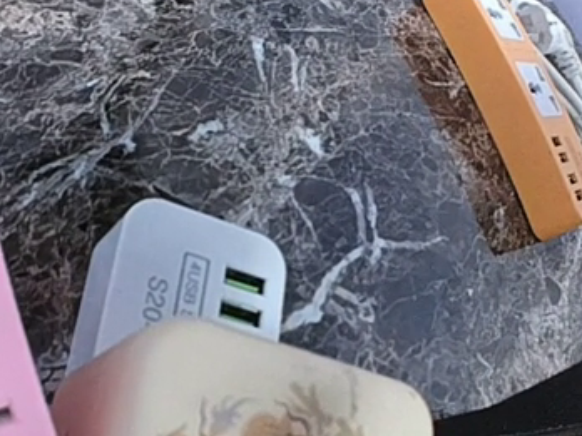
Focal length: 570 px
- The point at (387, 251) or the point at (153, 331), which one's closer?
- the point at (153, 331)
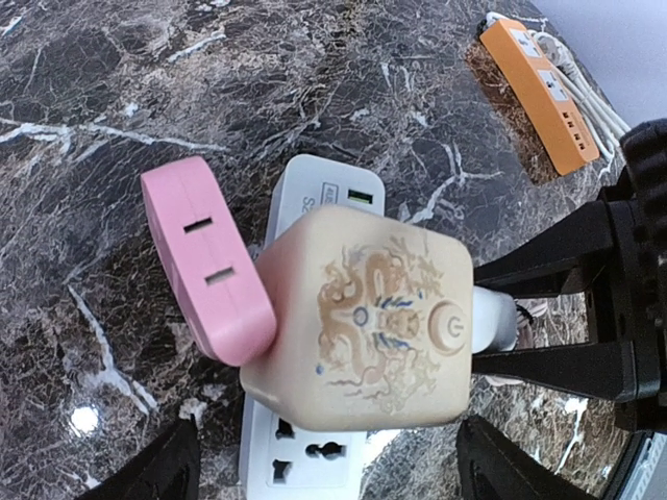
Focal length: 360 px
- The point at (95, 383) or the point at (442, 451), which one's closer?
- the point at (95, 383)
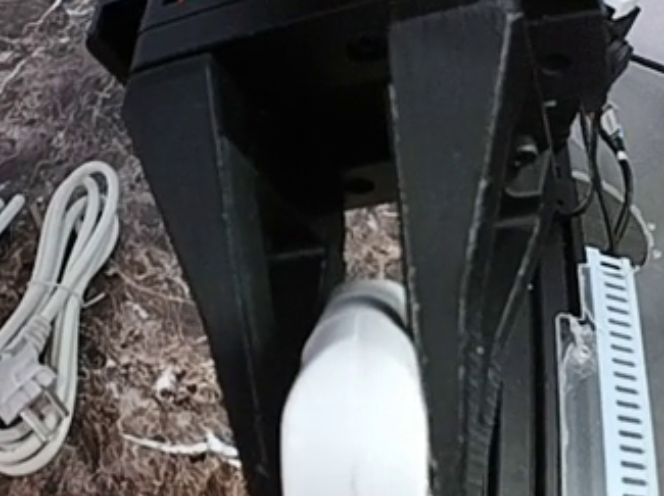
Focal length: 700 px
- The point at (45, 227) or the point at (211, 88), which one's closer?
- the point at (211, 88)
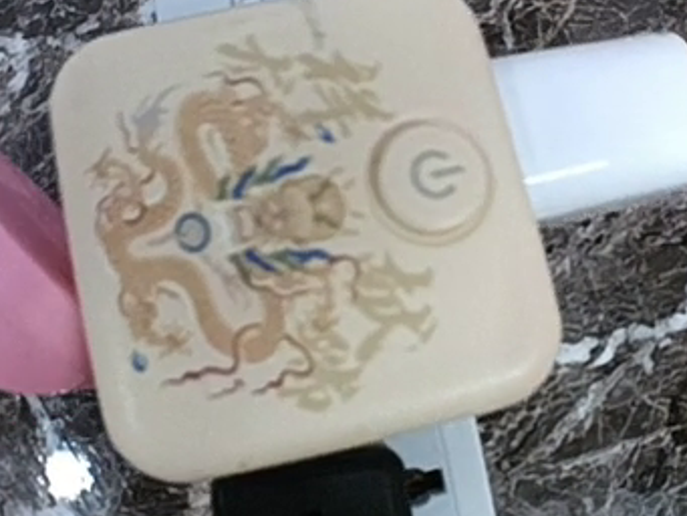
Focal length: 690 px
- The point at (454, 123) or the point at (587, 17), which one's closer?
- the point at (454, 123)
